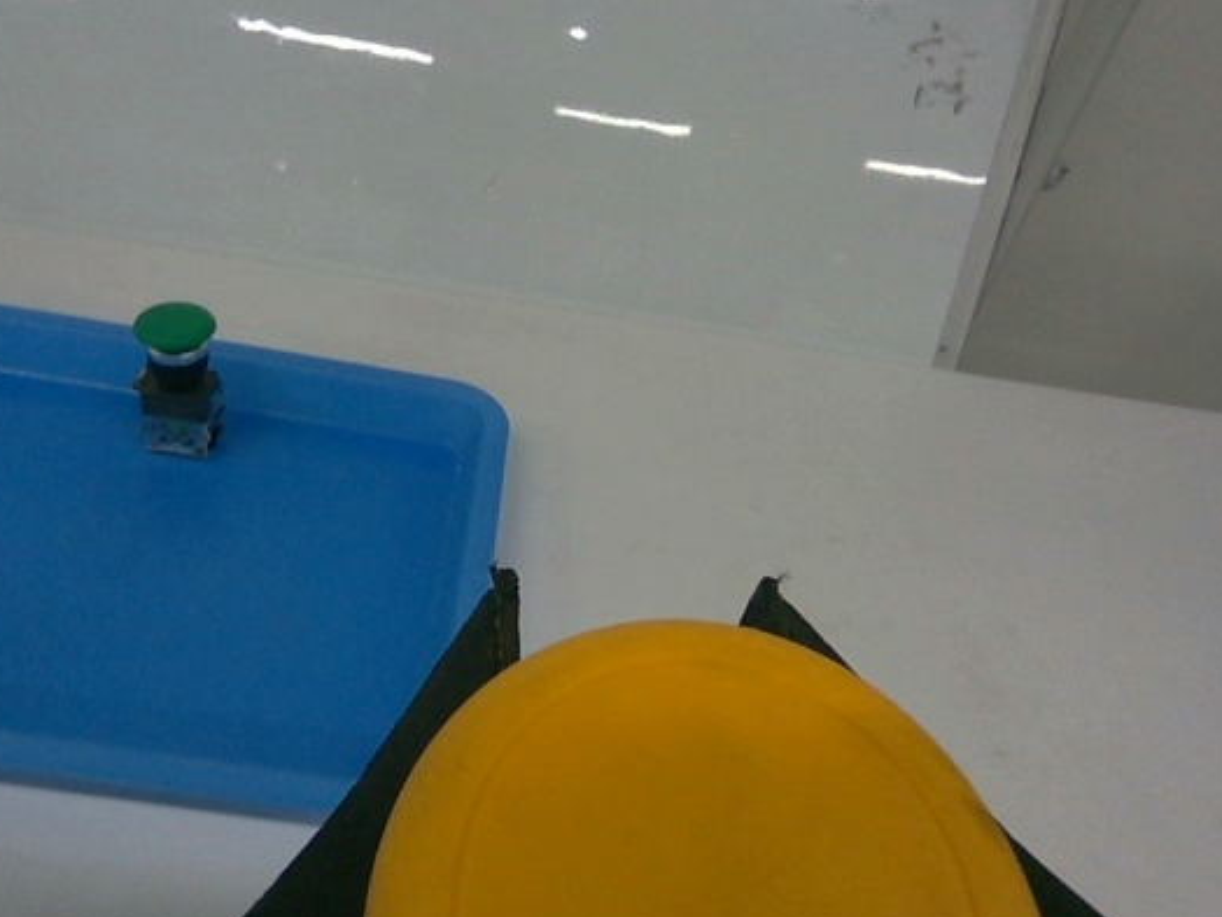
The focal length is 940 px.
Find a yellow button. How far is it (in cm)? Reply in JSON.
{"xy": [656, 785], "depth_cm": 6.5}
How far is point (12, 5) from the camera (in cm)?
61.0
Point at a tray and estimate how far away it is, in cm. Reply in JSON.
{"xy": [24, 598], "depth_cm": 40.5}
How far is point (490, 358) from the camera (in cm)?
60.9
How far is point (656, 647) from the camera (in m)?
0.071
